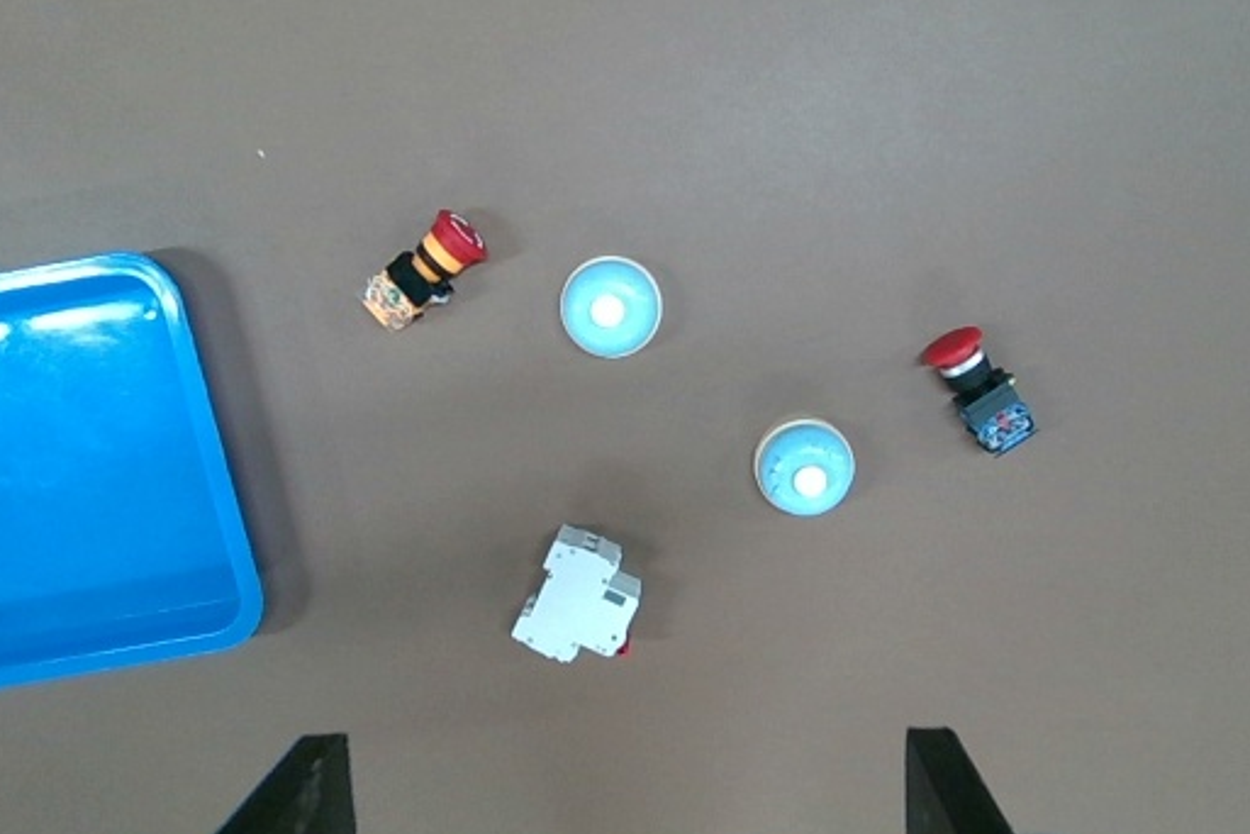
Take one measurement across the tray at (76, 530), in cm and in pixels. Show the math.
Physical span ~ 26.0 cm
Edge pixels: (19, 272), (88, 671)
Apparent span = sqrt((88 - 19)**2 + (671 - 272)**2) = 405 px
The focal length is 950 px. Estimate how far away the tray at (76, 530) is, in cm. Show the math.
Depth = focal length * physical span / apparent span = 950 * 26.0 / 405 = 61.0 cm
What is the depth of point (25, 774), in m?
0.67
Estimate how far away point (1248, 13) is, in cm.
56.4
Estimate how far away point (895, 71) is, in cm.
57.3
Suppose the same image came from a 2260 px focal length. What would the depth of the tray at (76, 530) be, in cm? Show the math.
Depth = focal length * physical span / apparent span = 2260 * 26.0 / 405 = 145.1 cm
